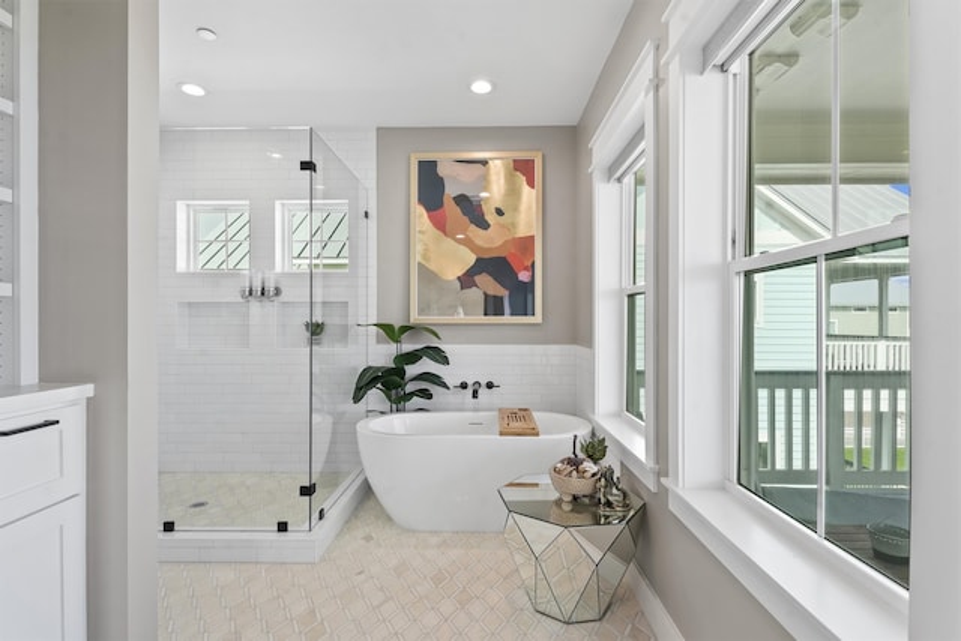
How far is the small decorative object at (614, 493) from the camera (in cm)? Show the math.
Opposite edges: (608, 465), (616, 513)
True size ~ 18.5 cm
Apparent size = sqrt((616 - 608)**2 + (513 - 465)**2) = 49 px
Focal length ~ 530 px
Distance = focal length * true size / apparent size = 530 * 18.5 / 49 = 200.1 cm
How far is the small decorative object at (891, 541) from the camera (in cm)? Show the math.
Opposite edges: (868, 538), (909, 538)
True size ~ 8.0 cm
Apparent size = 909 - 868 = 41 px
Distance = focal length * true size / apparent size = 530 * 8.0 / 41 = 103.4 cm
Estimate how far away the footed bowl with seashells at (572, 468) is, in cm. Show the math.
Opposite edges: (572, 437), (597, 486)
True size ~ 21.5 cm
Apparent size = sqrt((597 - 572)**2 + (486 - 437)**2) = 55 px
Distance = focal length * true size / apparent size = 530 * 21.5 / 55 = 207.2 cm
